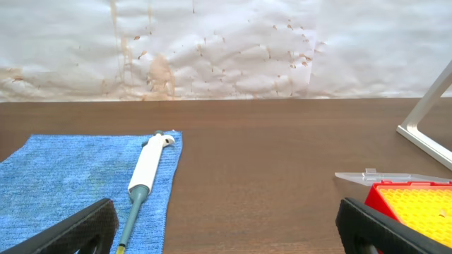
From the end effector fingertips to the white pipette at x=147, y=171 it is twenty-six centimetres.
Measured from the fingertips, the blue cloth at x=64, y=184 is thirty-four centimetres away.
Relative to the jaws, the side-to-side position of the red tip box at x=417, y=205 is twenty centimetres right.
